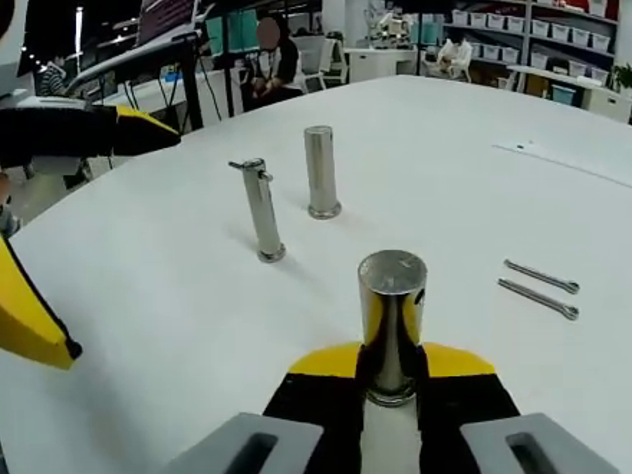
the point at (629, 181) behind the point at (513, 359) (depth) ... 110 millimetres
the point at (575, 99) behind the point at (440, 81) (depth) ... 1903 millimetres
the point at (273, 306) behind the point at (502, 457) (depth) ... 119 millimetres
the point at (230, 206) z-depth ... 252 millimetres
